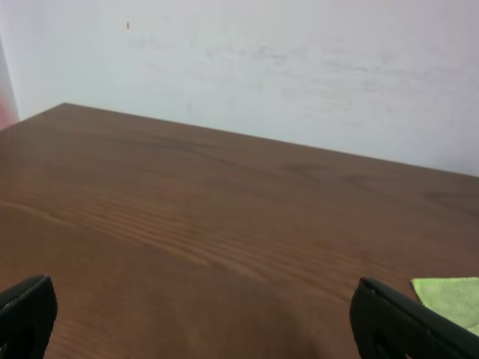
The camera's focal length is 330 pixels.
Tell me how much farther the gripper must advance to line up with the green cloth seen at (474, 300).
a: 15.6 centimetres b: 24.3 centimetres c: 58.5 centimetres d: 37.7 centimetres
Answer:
a
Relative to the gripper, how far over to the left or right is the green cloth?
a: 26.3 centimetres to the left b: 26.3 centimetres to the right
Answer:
b
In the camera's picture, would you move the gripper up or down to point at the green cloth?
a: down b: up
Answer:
a
